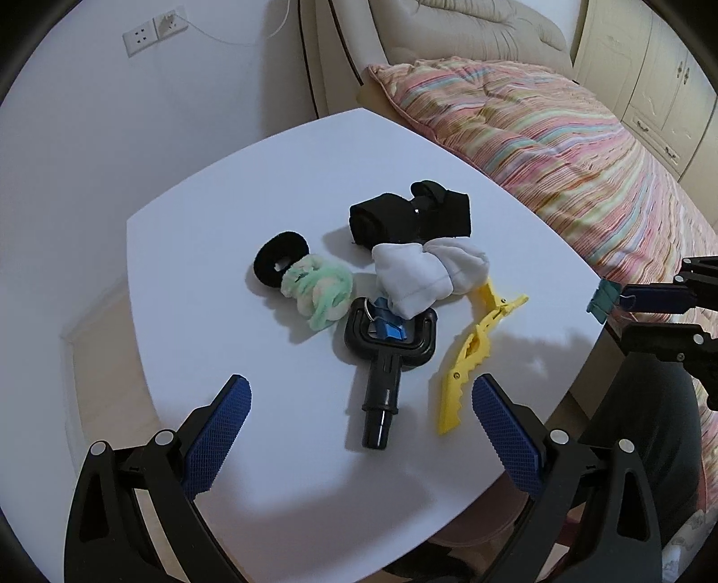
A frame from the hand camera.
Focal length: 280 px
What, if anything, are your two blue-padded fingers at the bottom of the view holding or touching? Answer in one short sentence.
They are open and not holding or touching anything.
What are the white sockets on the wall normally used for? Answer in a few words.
Powering electrical devices
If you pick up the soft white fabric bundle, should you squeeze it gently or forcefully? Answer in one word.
Gently
Tell me if the spot @ [202, 278] is farther away than the black plastic handle @ [382, 377].
Yes.
